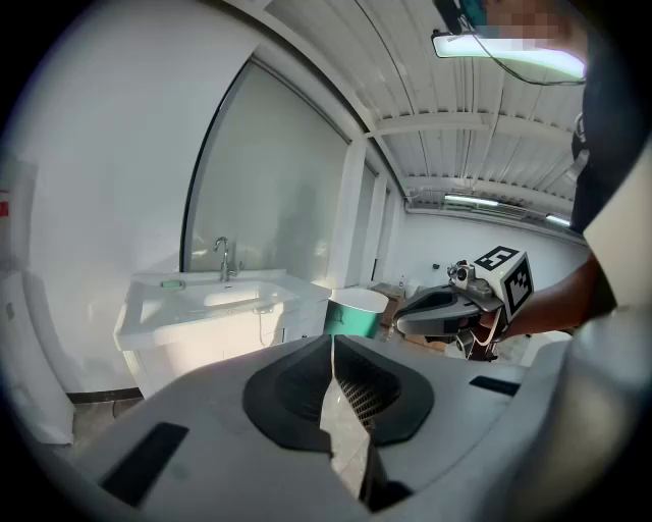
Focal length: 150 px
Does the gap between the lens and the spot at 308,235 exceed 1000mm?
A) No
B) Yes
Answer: B
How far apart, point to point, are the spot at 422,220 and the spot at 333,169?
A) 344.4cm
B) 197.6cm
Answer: A
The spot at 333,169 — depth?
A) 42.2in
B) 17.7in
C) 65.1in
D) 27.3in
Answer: C
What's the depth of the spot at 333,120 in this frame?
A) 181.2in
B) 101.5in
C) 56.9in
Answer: C
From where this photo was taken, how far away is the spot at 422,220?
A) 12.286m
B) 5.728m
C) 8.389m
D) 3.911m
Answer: D
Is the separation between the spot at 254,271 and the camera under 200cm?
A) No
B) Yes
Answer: B
